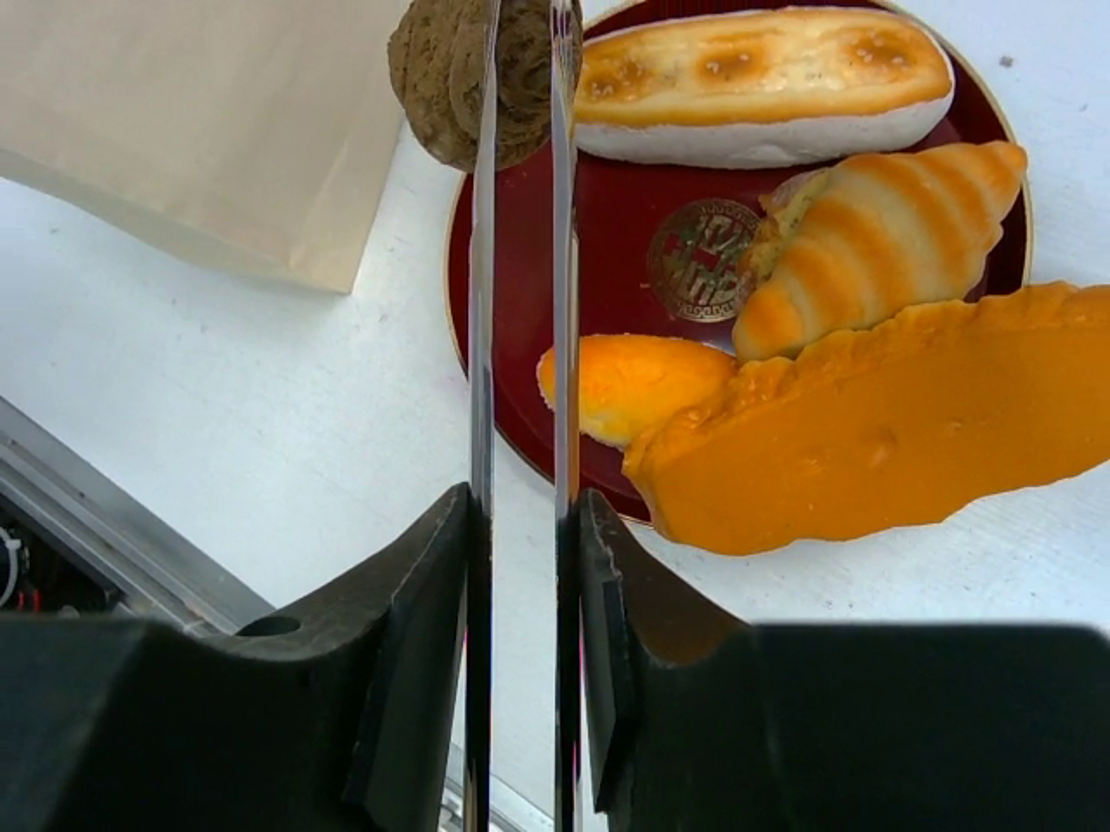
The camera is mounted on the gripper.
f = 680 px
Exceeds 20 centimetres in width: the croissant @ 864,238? no
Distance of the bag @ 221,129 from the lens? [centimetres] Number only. 30.5
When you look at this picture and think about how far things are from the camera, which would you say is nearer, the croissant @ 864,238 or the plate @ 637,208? croissant
